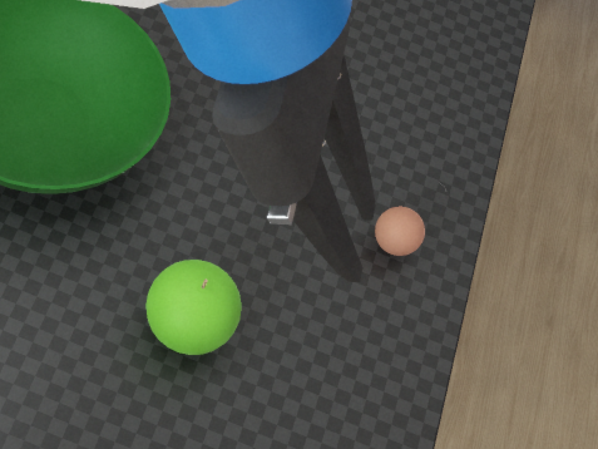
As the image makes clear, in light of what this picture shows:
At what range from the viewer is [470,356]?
1.907 metres

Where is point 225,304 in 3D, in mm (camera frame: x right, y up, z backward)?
(-52, -56, -809)

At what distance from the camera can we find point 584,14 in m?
2.405

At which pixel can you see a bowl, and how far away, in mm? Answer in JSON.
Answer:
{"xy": [41, 88], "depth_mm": 924}

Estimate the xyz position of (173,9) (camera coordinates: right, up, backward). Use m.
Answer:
(-0.043, 0.074, -0.391)

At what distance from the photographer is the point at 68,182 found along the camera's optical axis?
34.30 inches

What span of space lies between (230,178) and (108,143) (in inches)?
4.09

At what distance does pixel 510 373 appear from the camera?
1.913 m

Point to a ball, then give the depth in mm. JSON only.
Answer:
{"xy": [400, 231], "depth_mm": 913}

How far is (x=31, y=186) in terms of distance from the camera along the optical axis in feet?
2.682

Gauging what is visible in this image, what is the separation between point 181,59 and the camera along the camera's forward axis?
0.985 metres

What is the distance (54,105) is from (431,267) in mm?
336

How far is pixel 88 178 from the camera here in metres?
0.874

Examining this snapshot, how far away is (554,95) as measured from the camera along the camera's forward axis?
2.263 metres
